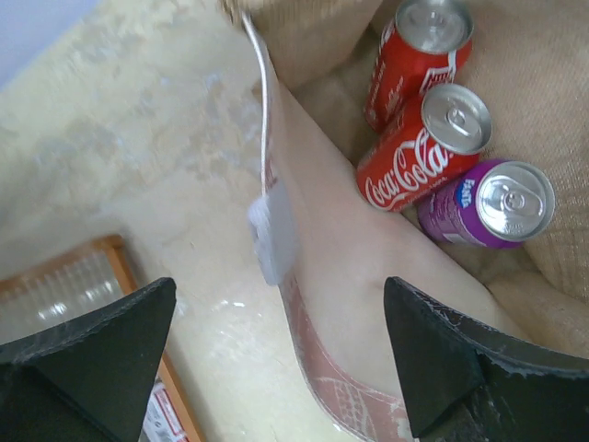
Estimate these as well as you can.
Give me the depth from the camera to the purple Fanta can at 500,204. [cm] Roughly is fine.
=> Depth: 24 cm.
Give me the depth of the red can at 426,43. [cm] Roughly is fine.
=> Depth: 24 cm.
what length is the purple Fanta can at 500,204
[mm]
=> I'd say 101 mm.
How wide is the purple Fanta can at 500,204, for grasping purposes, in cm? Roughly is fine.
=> Just about 6 cm.
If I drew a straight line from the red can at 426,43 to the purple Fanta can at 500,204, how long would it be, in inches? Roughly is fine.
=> roughly 5 in
